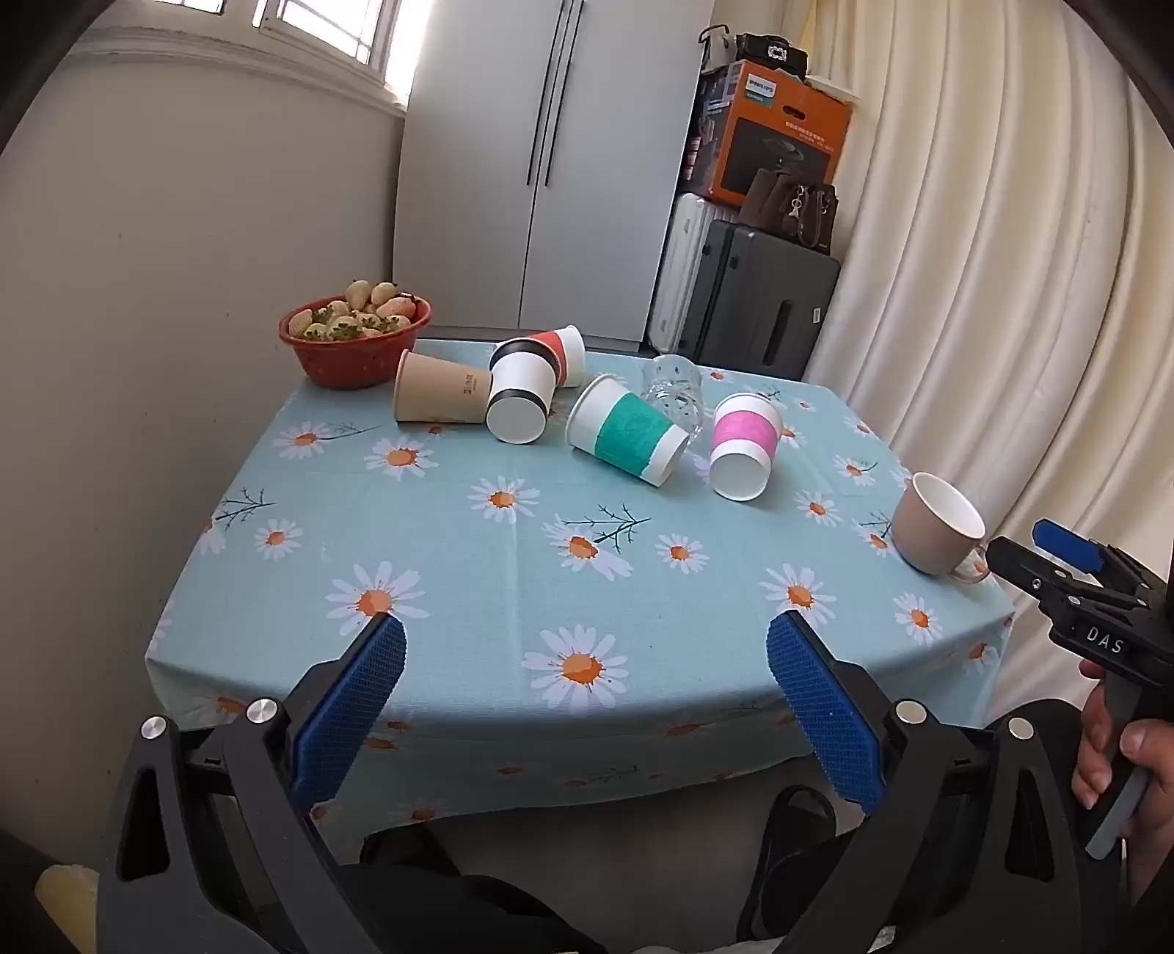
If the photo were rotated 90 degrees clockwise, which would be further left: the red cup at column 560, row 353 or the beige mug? The beige mug
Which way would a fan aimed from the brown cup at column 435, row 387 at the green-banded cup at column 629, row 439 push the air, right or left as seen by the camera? Right
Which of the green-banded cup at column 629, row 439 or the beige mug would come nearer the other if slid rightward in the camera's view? The green-banded cup
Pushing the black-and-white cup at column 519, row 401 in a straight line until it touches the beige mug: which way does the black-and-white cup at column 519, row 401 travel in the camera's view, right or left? Right
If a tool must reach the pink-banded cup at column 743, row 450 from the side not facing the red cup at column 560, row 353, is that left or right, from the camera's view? Right
